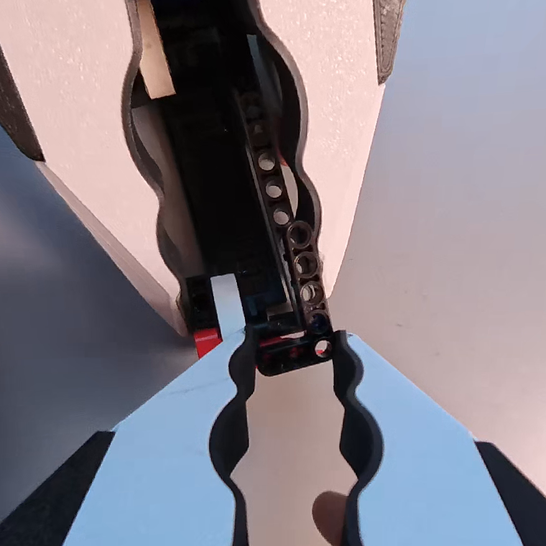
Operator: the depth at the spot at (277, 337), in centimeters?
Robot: About 14.5 centimeters
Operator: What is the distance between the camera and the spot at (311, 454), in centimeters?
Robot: About 17.2 centimeters
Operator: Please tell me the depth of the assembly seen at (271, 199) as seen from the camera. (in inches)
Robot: About 6.3 inches
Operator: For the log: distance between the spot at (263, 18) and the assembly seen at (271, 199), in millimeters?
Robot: About 52 millimeters
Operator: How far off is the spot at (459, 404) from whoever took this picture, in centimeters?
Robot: About 17.4 centimeters
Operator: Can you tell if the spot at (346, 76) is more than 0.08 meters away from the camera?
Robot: Yep
